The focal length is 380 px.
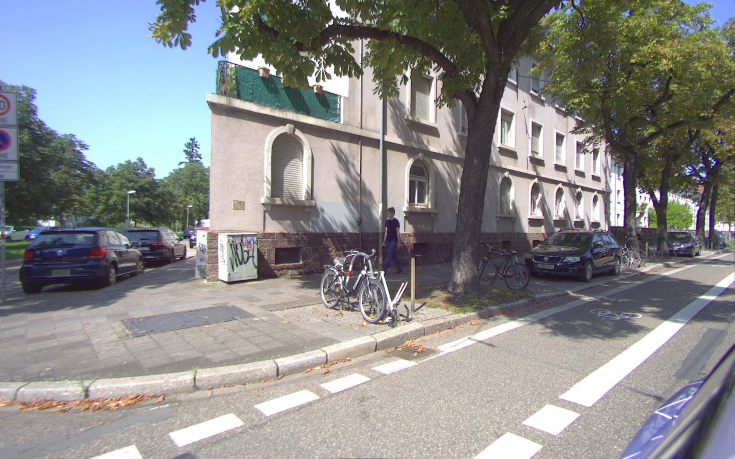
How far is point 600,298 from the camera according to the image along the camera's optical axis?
8436 mm

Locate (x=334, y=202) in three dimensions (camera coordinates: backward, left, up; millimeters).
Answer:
(-10867, 821, 609)

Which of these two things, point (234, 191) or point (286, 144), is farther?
point (286, 144)

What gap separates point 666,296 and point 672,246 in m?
15.0

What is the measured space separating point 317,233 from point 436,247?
5218 mm

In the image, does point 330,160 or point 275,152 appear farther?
point 330,160

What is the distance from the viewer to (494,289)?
8.60 m

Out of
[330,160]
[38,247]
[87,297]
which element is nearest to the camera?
[87,297]

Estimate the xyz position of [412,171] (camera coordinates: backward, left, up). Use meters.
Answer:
(-13.78, -1.80, 1.88)

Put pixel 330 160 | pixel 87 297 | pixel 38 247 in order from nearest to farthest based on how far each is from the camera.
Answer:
pixel 87 297 < pixel 38 247 < pixel 330 160

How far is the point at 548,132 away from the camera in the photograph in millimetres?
20268

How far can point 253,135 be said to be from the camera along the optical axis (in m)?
9.25

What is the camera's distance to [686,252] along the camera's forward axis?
22547mm

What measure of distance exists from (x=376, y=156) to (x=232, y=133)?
463cm

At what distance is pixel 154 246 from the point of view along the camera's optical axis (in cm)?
1384

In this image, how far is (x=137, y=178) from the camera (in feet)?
145

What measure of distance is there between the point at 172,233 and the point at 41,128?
44.8 ft

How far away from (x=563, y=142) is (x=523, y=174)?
18.4 ft

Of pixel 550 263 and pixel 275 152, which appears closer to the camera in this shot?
pixel 275 152

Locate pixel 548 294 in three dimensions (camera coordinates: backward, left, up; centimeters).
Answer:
(-840, -412, -148)

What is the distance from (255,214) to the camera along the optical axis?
9.28 metres

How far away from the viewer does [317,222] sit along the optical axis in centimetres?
1048

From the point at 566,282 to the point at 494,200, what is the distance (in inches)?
263
